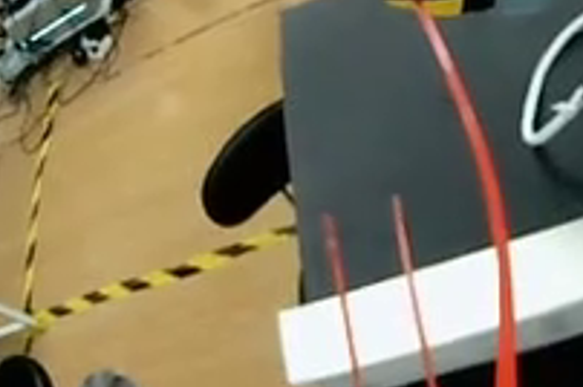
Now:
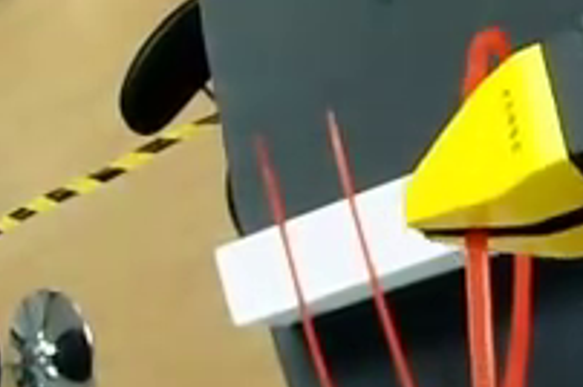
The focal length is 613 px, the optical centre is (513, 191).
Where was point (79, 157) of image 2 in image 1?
[157, 252]
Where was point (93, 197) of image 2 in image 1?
[167, 292]
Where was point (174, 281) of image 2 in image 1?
[240, 379]
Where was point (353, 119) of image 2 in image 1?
[416, 205]
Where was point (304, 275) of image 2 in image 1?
[359, 340]
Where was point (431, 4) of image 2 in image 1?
[495, 107]
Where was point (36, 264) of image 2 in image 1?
[104, 346]
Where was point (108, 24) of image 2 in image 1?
[195, 130]
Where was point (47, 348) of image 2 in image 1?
out of view
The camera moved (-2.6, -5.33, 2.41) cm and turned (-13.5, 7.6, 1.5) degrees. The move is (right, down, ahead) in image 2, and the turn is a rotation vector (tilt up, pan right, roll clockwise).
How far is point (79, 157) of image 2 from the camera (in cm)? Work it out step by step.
Match in image 1: (157, 252)
Lens distortion: too large to triangulate
Estimated depth ≈ 141.0 cm
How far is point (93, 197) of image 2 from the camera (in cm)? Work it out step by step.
Match in image 1: (167, 292)
Lens distortion: too large to triangulate
Estimated depth ≈ 138.4 cm
